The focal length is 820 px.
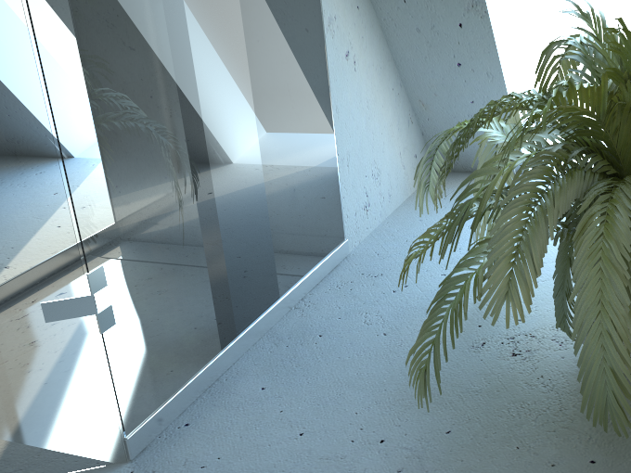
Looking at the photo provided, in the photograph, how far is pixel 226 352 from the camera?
223 centimetres

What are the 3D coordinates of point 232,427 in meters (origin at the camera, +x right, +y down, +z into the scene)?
(-0.20, 0.45, 1.98)

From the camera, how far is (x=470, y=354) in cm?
217

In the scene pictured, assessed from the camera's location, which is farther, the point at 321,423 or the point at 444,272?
the point at 444,272

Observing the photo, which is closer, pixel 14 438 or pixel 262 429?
pixel 14 438

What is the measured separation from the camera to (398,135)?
3.29 m

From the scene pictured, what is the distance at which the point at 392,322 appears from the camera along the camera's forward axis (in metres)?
2.39

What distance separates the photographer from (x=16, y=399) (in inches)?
71.2

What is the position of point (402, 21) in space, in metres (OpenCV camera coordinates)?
(0.32, -0.79, 3.00)

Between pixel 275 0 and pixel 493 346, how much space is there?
1146 mm

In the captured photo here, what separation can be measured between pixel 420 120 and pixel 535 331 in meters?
1.45

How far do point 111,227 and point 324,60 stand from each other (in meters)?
1.12

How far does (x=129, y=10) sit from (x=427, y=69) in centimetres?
161

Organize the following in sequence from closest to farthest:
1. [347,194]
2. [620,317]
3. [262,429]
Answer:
[620,317], [262,429], [347,194]

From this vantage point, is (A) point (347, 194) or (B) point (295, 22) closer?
(B) point (295, 22)

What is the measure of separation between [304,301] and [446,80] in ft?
3.79

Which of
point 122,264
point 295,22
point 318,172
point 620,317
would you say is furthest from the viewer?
point 318,172

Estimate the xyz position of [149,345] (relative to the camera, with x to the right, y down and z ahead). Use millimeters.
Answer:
(-382, 253, 1943)

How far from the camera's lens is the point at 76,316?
1.76 metres

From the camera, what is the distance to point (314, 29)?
8.45 ft

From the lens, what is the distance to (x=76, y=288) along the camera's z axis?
5.73 feet

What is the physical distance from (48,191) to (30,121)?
143 millimetres

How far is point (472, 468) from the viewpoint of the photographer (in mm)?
1724
